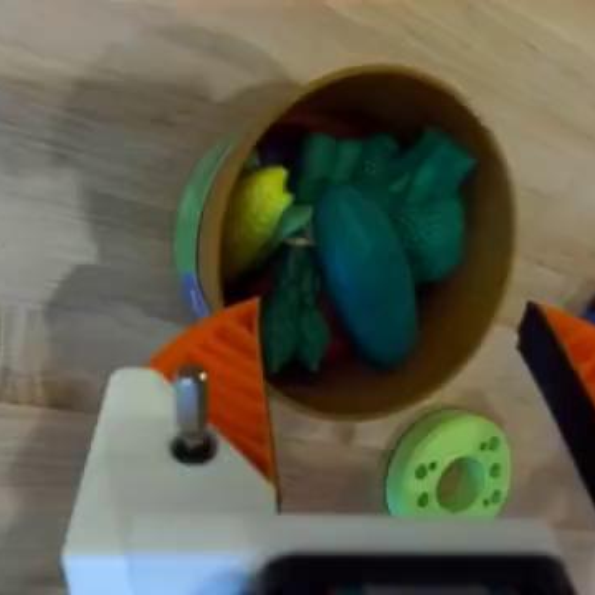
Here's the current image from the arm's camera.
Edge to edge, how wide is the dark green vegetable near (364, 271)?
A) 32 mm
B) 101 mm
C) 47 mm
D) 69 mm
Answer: A
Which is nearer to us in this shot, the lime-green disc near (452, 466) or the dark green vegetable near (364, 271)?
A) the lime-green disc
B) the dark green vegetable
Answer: B
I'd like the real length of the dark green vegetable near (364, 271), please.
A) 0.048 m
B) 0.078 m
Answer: B
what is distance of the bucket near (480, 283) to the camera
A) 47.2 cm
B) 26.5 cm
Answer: B
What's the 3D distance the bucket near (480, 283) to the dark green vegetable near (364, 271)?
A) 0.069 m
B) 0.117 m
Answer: A
